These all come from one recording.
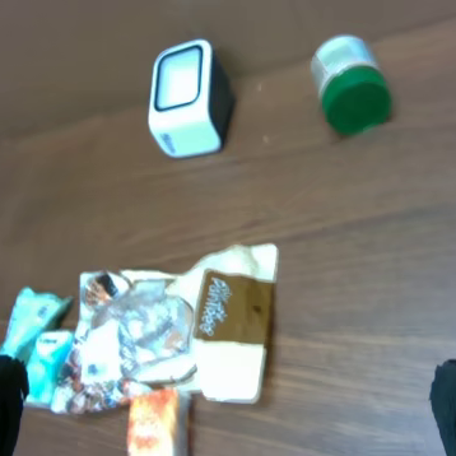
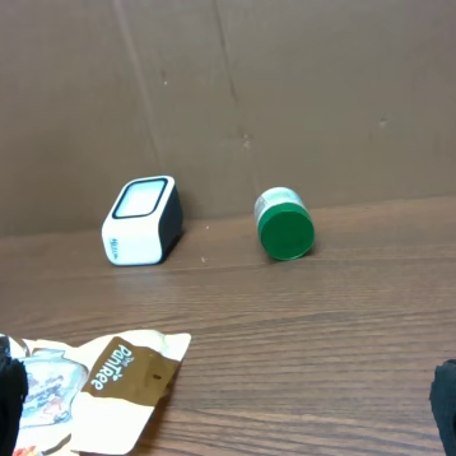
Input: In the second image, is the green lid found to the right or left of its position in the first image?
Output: left
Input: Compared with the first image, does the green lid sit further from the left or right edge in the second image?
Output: right
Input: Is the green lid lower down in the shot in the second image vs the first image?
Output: yes
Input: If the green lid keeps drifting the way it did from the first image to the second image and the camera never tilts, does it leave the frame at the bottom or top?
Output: bottom
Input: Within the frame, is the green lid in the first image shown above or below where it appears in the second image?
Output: above
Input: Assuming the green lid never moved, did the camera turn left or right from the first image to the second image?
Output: right
